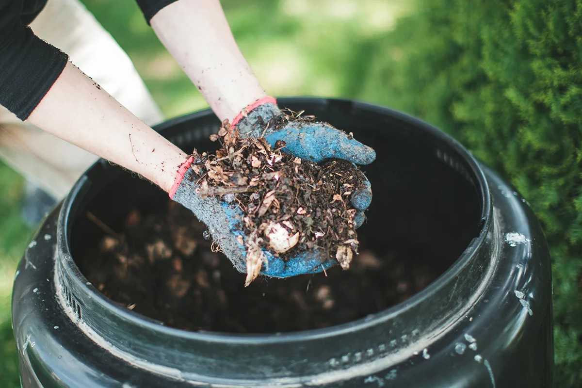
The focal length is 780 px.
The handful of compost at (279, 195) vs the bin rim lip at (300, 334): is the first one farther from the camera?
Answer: Yes
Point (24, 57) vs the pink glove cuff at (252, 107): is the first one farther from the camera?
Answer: No
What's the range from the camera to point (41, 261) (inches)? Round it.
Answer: 37 inches
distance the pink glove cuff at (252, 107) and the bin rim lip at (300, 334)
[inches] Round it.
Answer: 14 inches
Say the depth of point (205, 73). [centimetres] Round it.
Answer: 100 centimetres
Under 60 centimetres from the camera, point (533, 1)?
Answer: No
